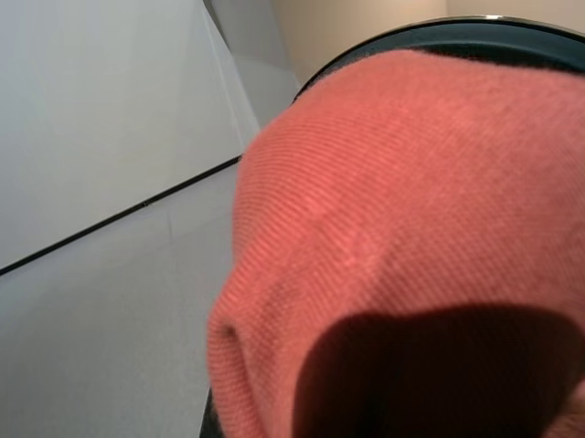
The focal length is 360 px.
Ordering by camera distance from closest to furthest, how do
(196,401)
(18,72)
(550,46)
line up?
(550,46)
(196,401)
(18,72)

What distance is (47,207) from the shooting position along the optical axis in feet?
4.647

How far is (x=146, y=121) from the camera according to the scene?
142.2 cm

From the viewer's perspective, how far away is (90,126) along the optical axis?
1347 mm

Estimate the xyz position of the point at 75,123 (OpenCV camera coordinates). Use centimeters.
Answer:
(-80.3, -36.8, 132.1)

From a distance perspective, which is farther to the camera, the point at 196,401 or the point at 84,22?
the point at 84,22

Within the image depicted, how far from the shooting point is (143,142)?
4.774 feet

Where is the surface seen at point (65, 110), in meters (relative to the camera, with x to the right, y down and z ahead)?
(-0.821, -0.406, 1.289)

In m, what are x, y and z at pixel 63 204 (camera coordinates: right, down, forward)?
(-0.922, -0.071, 1.439)

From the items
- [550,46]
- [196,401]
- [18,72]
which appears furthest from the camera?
[18,72]

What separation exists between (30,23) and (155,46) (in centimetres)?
37.9

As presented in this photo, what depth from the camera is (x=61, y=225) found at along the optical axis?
1.474m

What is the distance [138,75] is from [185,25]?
0.253 meters

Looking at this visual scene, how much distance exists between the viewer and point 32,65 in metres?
1.191

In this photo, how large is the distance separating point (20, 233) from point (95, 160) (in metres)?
0.425

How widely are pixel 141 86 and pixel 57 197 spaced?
0.558 meters

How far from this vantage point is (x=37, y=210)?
1406 mm

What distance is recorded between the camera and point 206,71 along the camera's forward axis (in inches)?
55.96

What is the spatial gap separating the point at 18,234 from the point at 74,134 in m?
0.480

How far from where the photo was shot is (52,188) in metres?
1.392

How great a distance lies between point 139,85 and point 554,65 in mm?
1395

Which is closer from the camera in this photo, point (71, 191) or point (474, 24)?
point (474, 24)

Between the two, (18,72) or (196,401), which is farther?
(18,72)
